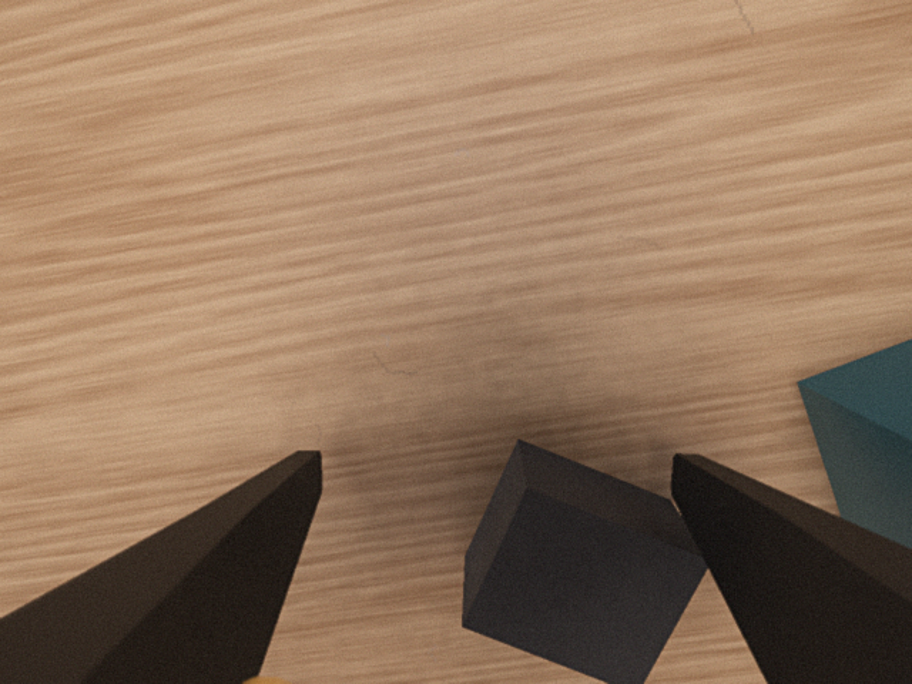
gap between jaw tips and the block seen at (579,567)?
Approx. 2.2 cm
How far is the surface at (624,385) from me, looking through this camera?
Approx. 12.3 cm
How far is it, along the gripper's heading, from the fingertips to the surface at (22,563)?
Approx. 1.8 cm
